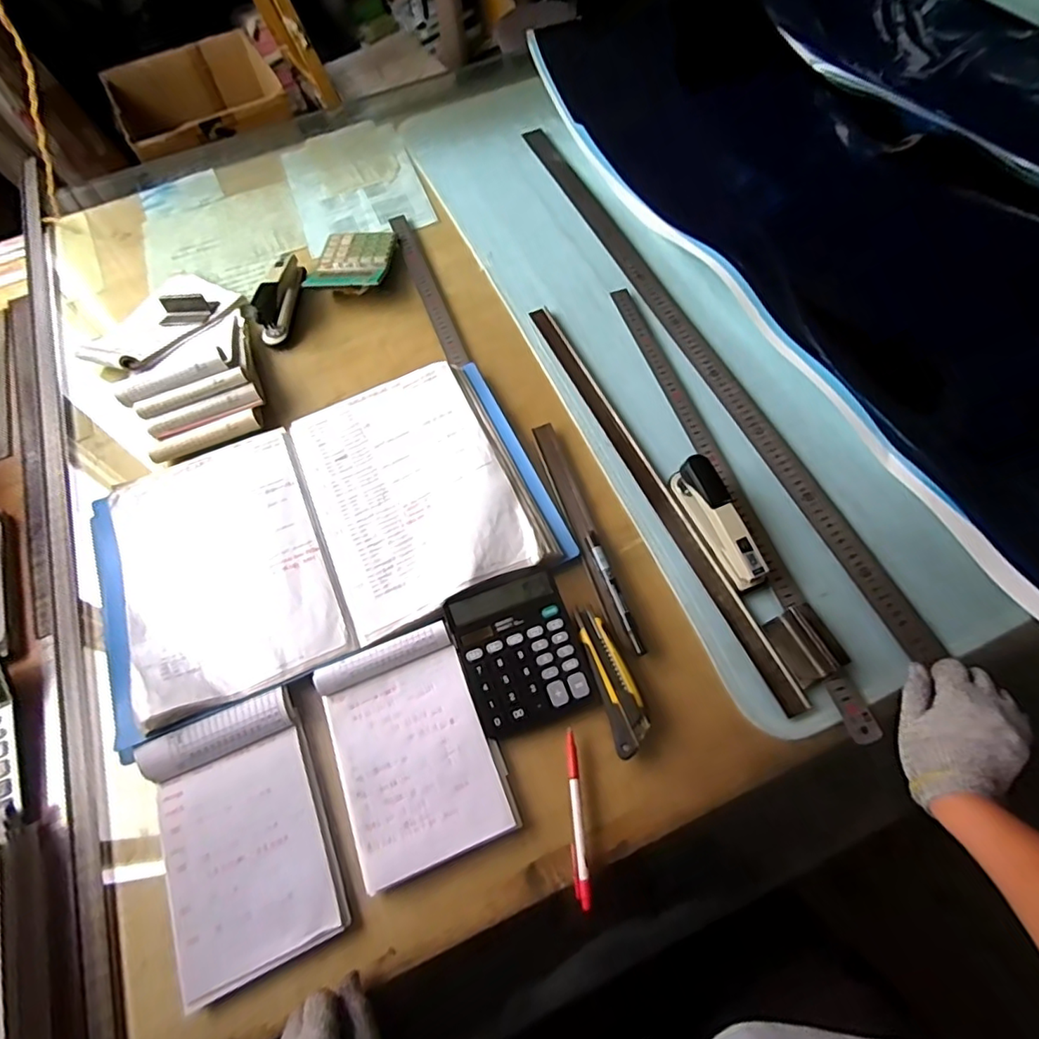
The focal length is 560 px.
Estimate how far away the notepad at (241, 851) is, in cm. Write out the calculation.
Edge pixels: (208, 714), (268, 971)
Actual size ≈ 23.5 cm
Size in pixels = √((268 - 208)² + (971 - 714)²) = 264 px
Distance from the camera = focal length × actual size / size in pixels = 560 × 23.5 / 264 = 49.8 cm
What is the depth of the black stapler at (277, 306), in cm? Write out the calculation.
Edge pixels: (291, 253), (267, 346)
Actual size ≈ 13.7 cm
Size in pixels = √((291 - 267)² + (346 - 253)²) = 96 px
Distance from the camera = focal length × actual size / size in pixels = 560 × 13.7 / 96 = 79.9 cm
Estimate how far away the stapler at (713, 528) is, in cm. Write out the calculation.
Edge pixels: (682, 463), (759, 585)
Actual size ≈ 15.4 cm
Size in pixels = √((759 - 682)² + (585 - 463)²) = 144 px
Distance from the camera = focal length × actual size / size in pixels = 560 × 15.4 / 144 = 59.9 cm
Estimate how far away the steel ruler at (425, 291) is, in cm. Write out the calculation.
Edge pixels: (397, 217), (461, 366)
Actual size ≈ 23.8 cm
Size in pixels = √((461 - 397)² + (366 - 217)²) = 162 px
Distance from the camera = focal length × actual size / size in pixels = 560 × 23.8 / 162 = 82.3 cm
